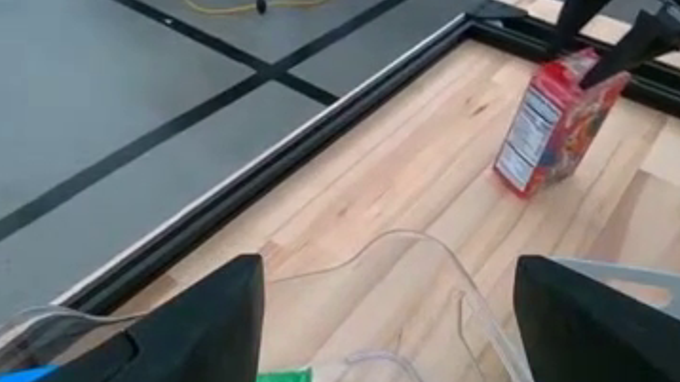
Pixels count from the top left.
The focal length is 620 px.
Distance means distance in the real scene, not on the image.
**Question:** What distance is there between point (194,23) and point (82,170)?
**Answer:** 0.94 meters

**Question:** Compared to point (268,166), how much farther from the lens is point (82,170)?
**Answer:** 1.25 meters

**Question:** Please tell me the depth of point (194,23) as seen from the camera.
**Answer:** 2.48 meters

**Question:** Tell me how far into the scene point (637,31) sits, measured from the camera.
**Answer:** 0.43 meters

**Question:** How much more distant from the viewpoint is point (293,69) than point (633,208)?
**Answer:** 1.73 meters

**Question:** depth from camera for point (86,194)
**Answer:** 1.72 meters

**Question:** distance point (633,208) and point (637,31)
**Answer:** 0.19 meters

